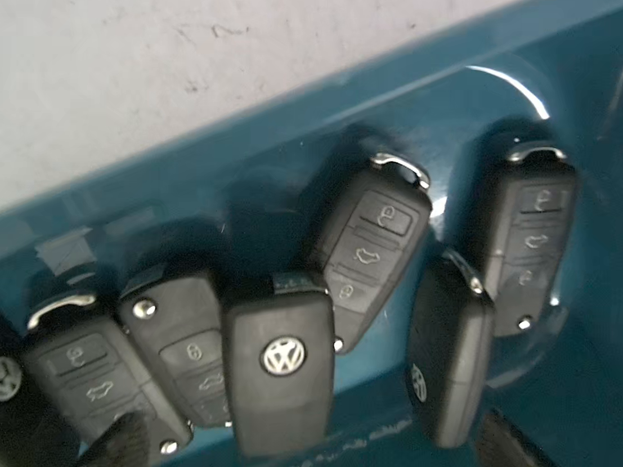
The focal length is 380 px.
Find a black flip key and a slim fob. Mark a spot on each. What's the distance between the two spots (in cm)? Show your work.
Black flip key: at (168, 311), depth ≈ 11.0 cm
Slim fob: at (81, 360), depth ≈ 11.1 cm
Difference across the image ≈ 3.0 cm
Depth difference = 11.1 - 11.0 = 0.1 cm
Distance = √(difference across the image² + depth difference²) = √(3.0² + 0.1²) = 3.0 cm
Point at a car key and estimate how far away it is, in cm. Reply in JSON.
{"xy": [367, 245], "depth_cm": 11.5}
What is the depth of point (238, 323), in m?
0.10
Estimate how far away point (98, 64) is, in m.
0.10
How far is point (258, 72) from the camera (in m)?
0.11
